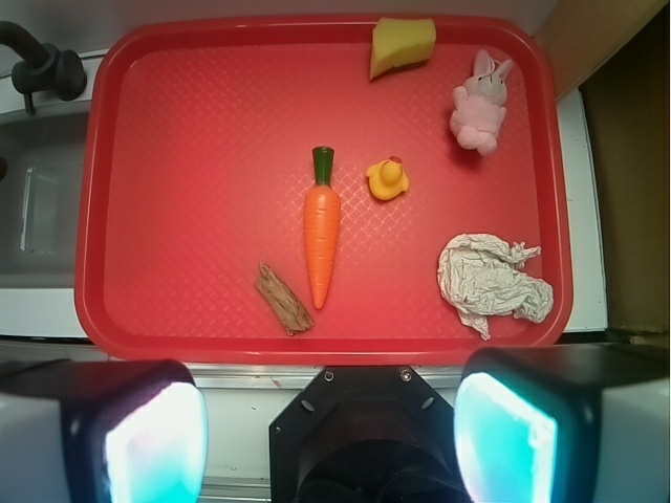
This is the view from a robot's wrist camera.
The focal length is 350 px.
Ignore everything else; how wide is the carrot? Reply in plain English.
Best guess: 2.8cm.
Ignore everything else; how wide is the brown wood chunk? Reply in plain English.
Best guess: 2.1cm.
Depth to the yellow sponge, please. Reply in plain English.
Around 28.3cm.
length the carrot please
Reply in plain English.
Looks like 13.0cm.
